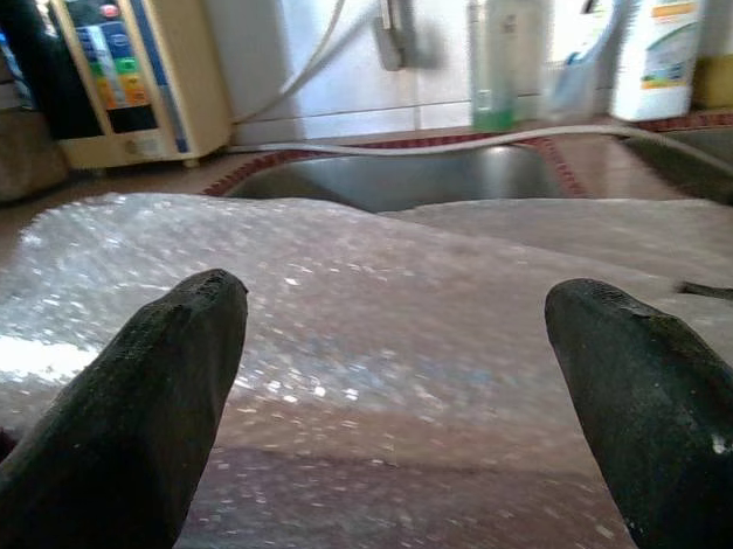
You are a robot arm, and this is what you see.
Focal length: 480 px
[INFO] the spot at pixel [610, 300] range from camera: 85 millimeters
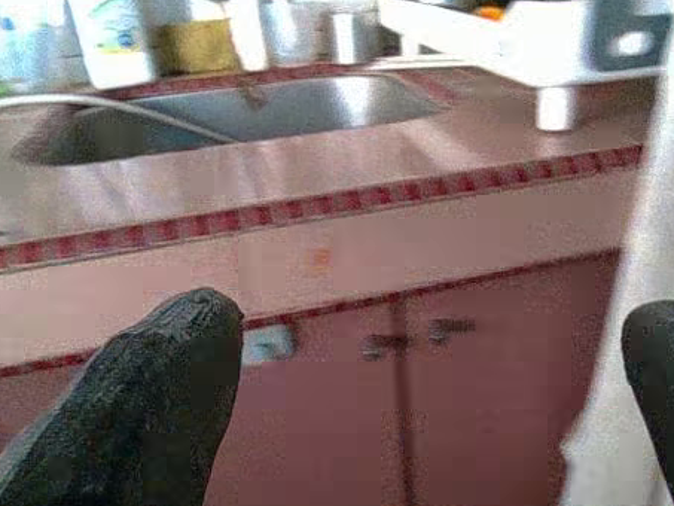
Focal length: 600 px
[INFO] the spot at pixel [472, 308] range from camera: 519 millimeters
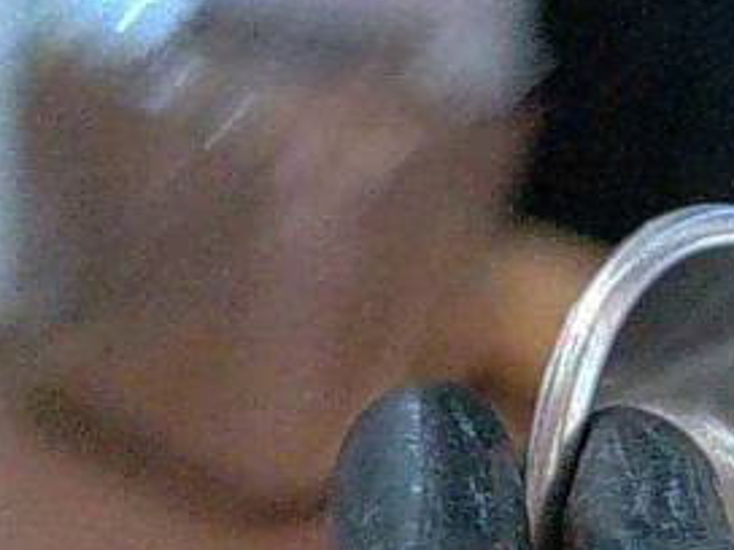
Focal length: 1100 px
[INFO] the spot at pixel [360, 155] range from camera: 251 millimeters
